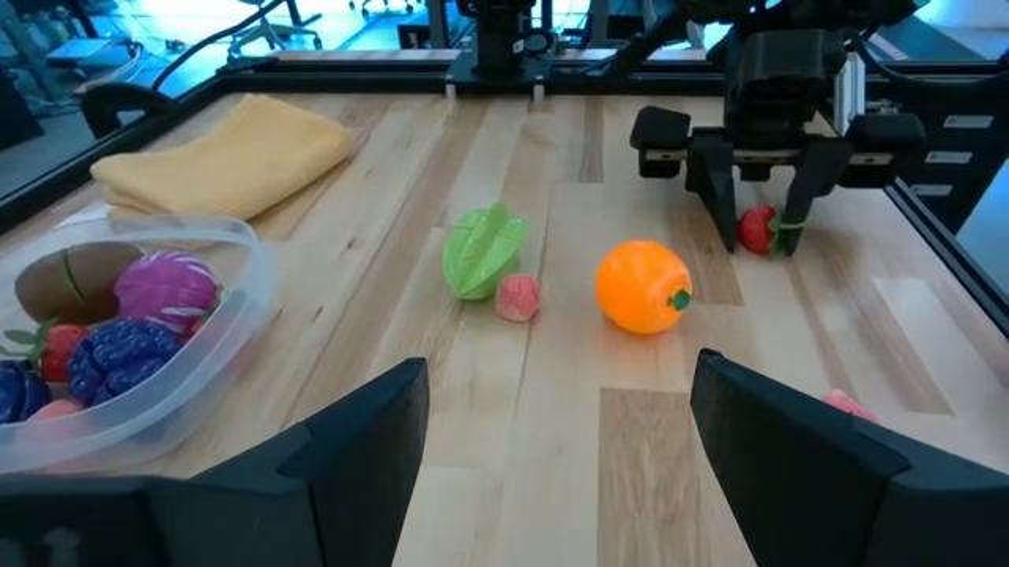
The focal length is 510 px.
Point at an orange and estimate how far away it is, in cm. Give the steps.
Position in the image: (642, 287)
Edge pixels: (595, 287), (691, 287)
Span in pixels = 691 − 595 = 96 px
Real span ≈ 5.5 cm
Distance from the camera = focal length × real span ÷ span in pixels = 510 × 5.5 ÷ 96 = 29.2 cm
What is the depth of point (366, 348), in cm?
31.5
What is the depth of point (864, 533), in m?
0.060
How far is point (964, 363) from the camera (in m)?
0.290
